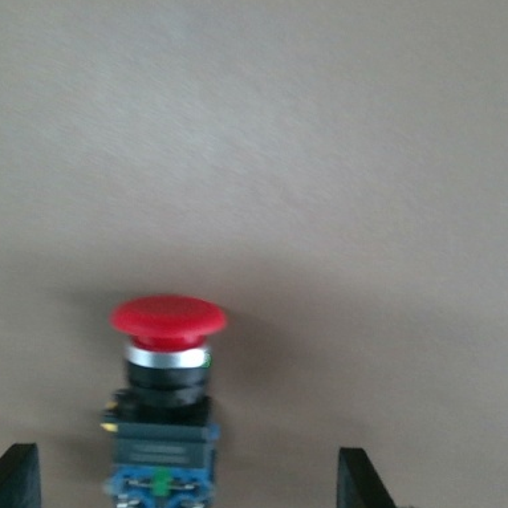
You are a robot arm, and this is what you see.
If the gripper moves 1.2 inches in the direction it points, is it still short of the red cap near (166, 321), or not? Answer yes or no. No.
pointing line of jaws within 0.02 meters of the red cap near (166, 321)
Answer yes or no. No.
